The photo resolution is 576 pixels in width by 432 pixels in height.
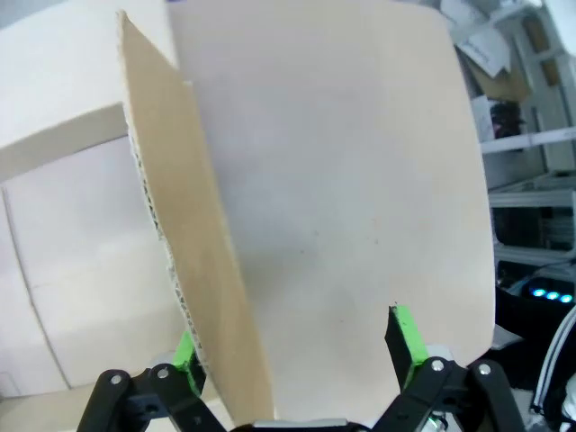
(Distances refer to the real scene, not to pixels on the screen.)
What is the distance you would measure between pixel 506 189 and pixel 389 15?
1445 millimetres

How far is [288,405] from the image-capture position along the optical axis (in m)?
0.362

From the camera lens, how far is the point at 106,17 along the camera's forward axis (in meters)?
0.209

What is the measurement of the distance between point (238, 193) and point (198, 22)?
20.3 cm

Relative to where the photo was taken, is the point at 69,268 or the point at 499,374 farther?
the point at 69,268

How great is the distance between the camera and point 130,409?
0.086 metres

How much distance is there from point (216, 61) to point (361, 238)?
0.261m

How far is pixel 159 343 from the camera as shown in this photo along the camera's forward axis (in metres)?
0.314

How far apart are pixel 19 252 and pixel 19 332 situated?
0.095m

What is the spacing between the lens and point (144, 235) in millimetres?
307

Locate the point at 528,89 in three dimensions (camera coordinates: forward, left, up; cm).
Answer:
(154.0, -151.8, 83.6)

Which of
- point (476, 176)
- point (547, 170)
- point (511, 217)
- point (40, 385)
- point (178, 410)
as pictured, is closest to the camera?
point (178, 410)

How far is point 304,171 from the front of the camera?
35.5 cm

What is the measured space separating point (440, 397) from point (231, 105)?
1.054 feet

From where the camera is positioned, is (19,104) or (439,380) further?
(19,104)

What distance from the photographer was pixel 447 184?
0.417m

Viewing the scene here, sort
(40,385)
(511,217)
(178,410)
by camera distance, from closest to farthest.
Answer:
(178,410) < (40,385) < (511,217)

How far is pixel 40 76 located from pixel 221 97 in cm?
18.8

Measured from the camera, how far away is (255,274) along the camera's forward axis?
344 millimetres

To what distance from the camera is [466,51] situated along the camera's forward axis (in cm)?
132.7

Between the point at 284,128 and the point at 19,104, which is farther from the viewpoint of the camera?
the point at 284,128

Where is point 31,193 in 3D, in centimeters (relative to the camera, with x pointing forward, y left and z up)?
(26.9, 27.1, 2.9)

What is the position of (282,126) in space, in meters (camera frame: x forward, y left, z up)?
(0.346, 0.007, 0.104)
